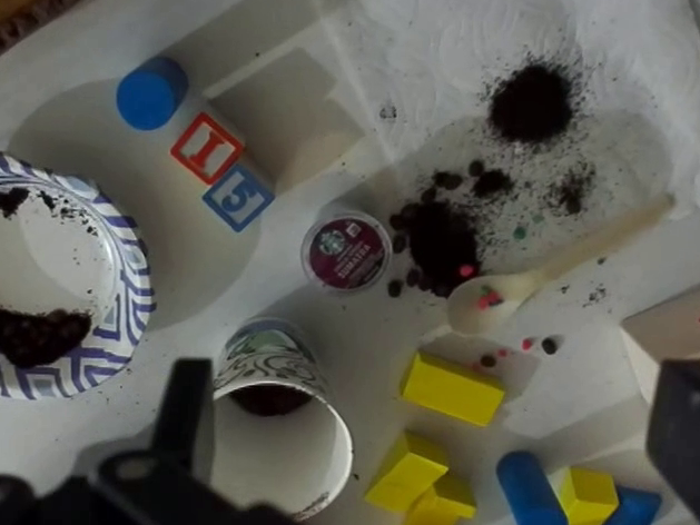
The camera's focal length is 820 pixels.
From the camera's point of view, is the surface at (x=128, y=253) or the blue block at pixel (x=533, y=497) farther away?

blue block at pixel (x=533, y=497)

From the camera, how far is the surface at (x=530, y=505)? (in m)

0.502

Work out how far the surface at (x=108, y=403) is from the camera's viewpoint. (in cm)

51.3

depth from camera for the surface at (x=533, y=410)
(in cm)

54.1

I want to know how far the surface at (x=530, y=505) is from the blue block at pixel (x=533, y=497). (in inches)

0.3

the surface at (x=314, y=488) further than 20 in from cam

No.

